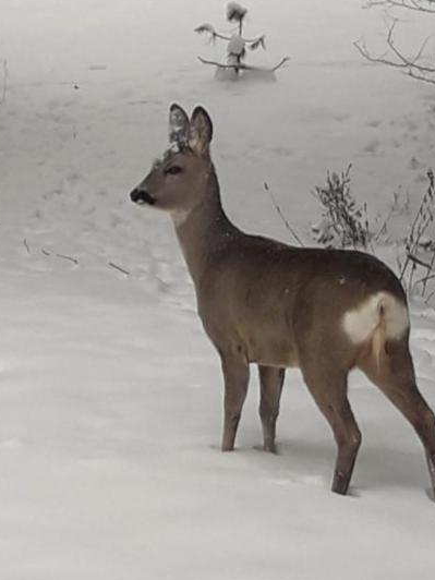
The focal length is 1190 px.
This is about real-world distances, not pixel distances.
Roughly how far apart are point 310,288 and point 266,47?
11463mm

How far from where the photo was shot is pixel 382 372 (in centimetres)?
426

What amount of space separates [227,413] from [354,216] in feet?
16.3

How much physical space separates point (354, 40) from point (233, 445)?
11.4 meters

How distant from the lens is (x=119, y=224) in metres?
9.71

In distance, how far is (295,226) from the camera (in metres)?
9.82

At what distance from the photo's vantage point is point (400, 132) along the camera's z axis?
1207 centimetres

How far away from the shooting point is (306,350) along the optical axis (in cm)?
427

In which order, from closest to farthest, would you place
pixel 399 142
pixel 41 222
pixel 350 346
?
pixel 350 346, pixel 41 222, pixel 399 142

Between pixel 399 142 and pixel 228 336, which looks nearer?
pixel 228 336

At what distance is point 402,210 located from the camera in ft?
32.8

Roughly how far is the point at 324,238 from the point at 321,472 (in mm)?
4606

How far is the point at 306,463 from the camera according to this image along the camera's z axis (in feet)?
15.2

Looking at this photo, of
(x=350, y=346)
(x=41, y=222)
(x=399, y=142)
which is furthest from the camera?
(x=399, y=142)

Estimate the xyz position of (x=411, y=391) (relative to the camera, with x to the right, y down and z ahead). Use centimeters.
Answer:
(70, 37, 429)

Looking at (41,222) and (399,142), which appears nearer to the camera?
(41,222)

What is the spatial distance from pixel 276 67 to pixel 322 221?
5.28 m

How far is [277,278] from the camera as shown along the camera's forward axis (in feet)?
14.7

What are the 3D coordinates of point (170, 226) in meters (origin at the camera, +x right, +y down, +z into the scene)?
(-0.37, -0.51, 9.51)

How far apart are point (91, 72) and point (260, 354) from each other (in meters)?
10.6

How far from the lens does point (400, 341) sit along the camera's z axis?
13.9 feet

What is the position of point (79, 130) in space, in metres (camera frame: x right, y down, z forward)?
(-1.44, -1.66, 12.36)

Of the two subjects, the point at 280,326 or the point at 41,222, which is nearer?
the point at 280,326
